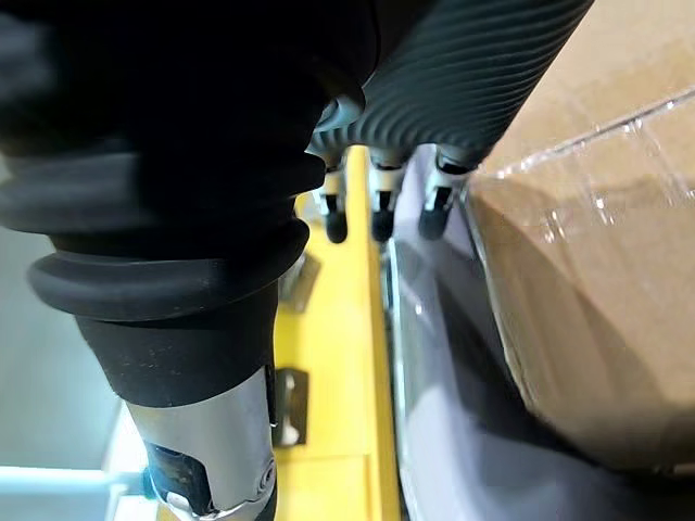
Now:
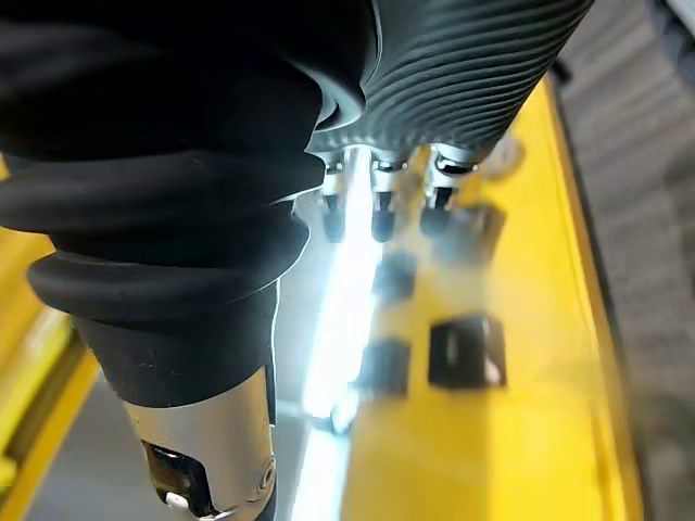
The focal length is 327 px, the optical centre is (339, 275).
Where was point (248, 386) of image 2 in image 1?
on the gripper
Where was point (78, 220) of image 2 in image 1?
on the gripper
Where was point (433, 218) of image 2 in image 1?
on the gripper
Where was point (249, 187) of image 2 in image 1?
on the gripper
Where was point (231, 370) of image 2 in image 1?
on the gripper
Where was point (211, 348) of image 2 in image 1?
on the gripper
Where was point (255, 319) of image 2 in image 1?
on the gripper
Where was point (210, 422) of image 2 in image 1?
on the gripper
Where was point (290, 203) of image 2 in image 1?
on the gripper
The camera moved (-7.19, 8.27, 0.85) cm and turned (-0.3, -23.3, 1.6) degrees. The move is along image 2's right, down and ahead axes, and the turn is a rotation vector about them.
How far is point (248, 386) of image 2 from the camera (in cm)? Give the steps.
In image 1: it moves with the camera, so can't triangulate
Depth ≈ 6.3 cm
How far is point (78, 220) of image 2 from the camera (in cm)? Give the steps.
In image 1: it moves with the camera, so can't triangulate
Depth ≈ 4.4 cm
